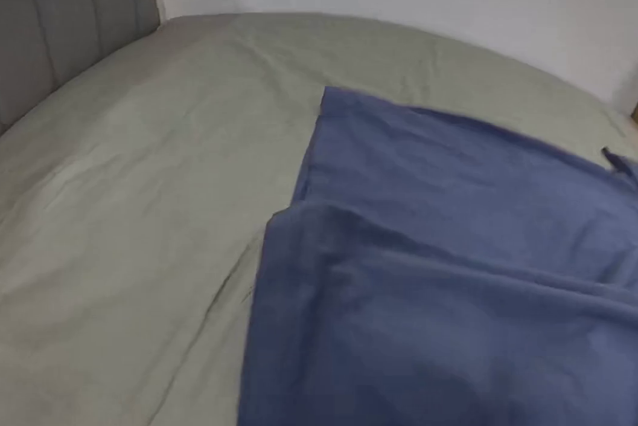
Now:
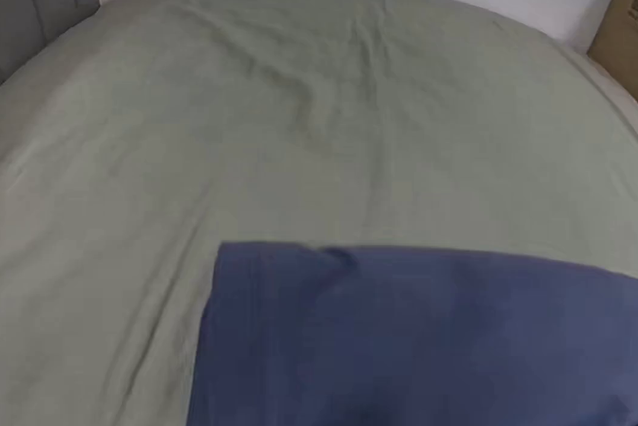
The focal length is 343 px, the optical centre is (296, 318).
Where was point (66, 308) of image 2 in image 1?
[91, 335]
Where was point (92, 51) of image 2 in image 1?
[147, 70]
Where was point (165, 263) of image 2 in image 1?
[191, 308]
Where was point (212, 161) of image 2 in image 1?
[249, 209]
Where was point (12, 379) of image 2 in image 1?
[30, 392]
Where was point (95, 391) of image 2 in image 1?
[108, 420]
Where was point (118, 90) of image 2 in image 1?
[167, 117]
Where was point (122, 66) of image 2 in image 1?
[175, 92]
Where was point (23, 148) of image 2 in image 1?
[69, 161]
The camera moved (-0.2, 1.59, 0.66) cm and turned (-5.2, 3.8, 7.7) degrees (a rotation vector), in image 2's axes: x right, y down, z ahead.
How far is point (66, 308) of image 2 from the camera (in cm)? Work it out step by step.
Match in image 1: (91, 335)
Lens distortion: too large to triangulate
Depth by eye ≈ 15.9 cm
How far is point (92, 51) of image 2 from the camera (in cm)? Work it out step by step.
Match in image 1: (147, 70)
Lens distortion: too large to triangulate
Depth by eye ≈ 33.4 cm
